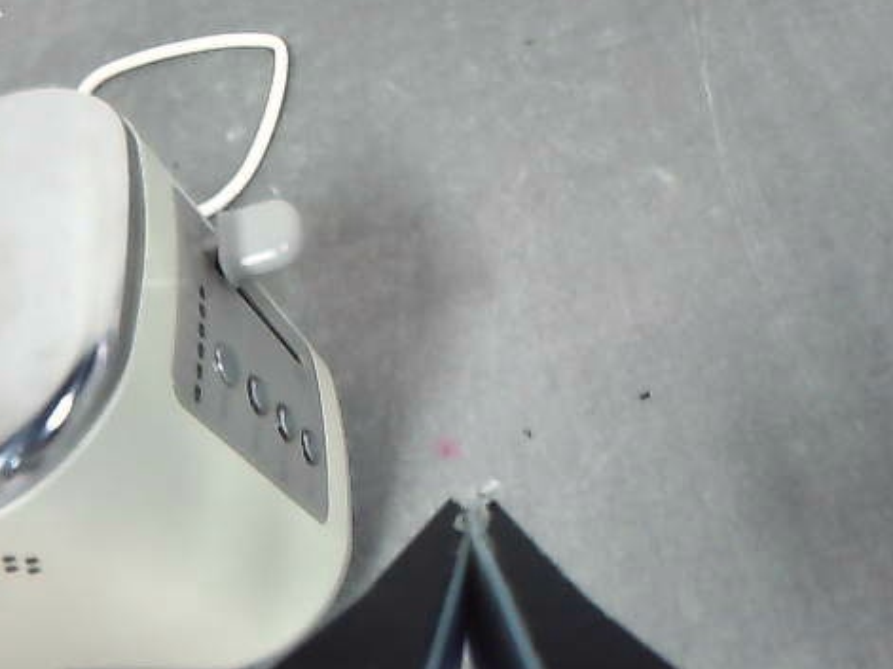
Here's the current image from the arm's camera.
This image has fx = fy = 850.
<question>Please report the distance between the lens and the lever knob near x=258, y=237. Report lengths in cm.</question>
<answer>It's roughly 27.9 cm from the lens.</answer>
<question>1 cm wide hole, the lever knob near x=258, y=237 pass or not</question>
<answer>no</answer>
